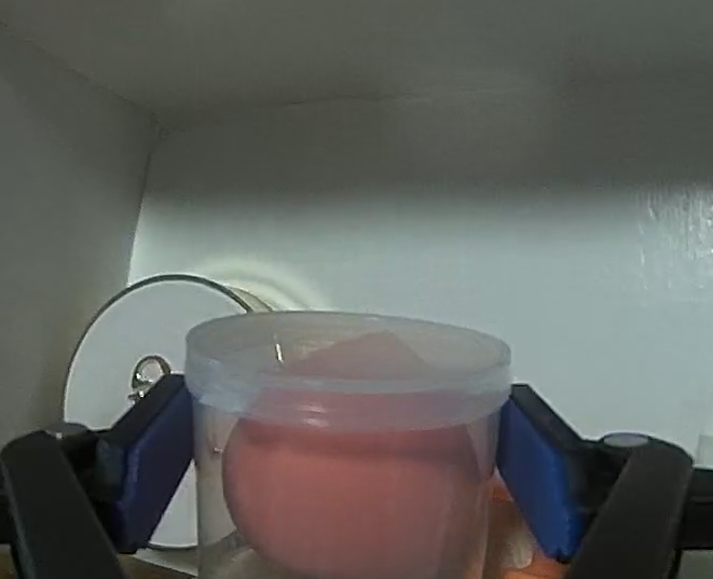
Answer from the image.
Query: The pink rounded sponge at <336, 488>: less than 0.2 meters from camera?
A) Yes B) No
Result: A
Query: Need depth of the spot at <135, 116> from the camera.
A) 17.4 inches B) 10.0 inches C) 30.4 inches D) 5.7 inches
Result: B
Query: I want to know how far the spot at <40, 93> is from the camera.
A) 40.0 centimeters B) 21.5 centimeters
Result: B
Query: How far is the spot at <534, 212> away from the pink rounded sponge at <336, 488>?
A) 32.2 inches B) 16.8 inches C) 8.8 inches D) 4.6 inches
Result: D
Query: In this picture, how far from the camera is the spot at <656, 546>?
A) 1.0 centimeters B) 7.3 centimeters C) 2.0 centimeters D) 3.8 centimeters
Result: B
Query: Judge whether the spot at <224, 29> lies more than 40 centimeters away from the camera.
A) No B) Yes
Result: A
